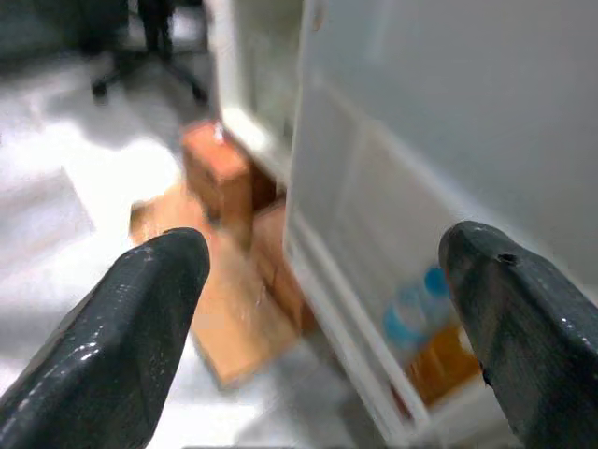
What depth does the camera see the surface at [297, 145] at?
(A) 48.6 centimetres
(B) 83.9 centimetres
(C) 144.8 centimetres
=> A
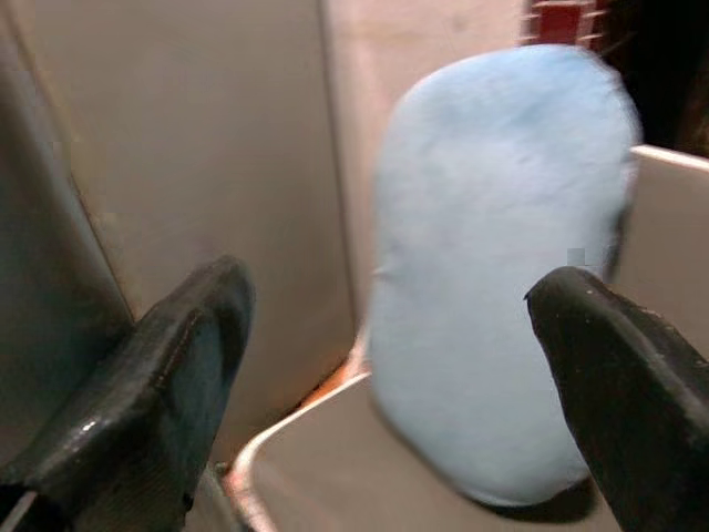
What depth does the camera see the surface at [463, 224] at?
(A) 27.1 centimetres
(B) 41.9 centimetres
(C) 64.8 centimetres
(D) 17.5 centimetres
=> B
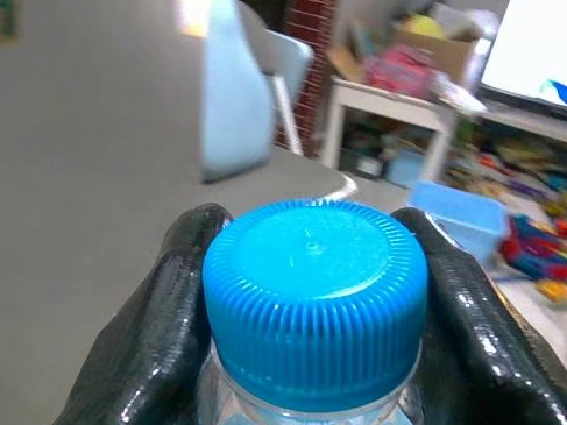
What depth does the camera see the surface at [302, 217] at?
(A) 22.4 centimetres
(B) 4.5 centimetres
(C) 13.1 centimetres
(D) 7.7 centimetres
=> D
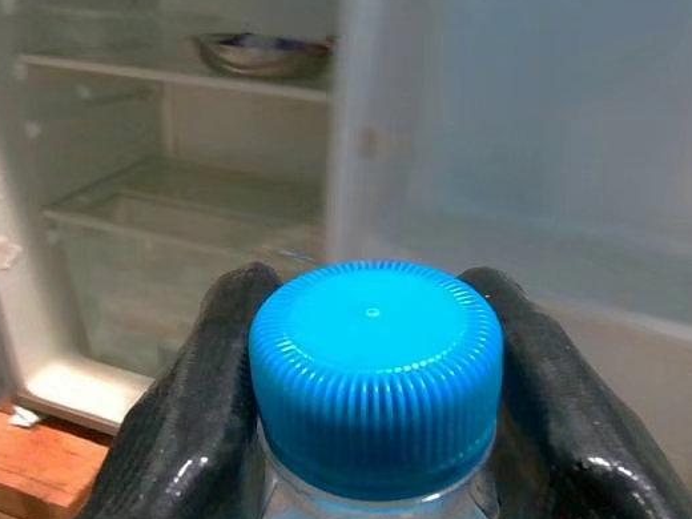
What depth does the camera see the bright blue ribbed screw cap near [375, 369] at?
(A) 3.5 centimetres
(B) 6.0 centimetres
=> B
